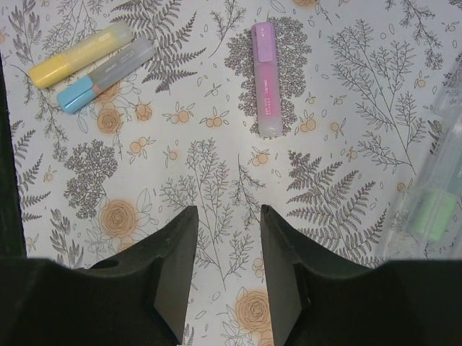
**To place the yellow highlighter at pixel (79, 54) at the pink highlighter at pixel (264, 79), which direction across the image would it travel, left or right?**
right

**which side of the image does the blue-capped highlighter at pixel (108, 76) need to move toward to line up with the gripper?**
right

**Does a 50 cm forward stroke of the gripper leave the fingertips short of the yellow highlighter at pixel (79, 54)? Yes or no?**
No

